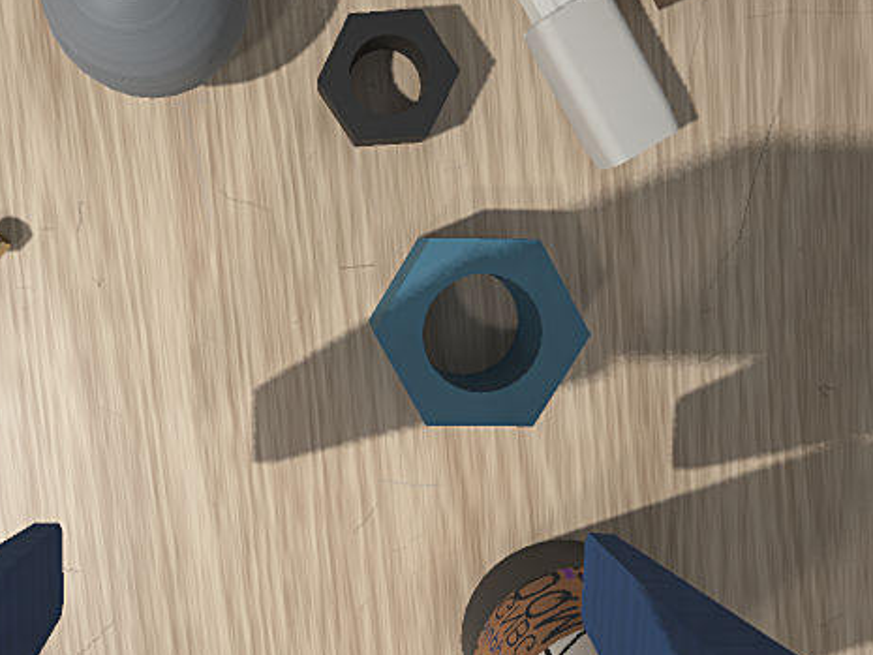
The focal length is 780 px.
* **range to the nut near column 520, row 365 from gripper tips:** 6.1cm
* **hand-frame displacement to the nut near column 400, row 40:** right: 1.6cm; up: 9.8cm; forward: 3.7cm
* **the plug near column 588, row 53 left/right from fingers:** right: 5.4cm
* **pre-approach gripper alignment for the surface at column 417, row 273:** right: 1.9cm; up: 5.1cm
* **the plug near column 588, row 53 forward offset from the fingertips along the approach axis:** 3.3cm
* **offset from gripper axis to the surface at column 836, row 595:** right: 12.2cm; down: 2.8cm
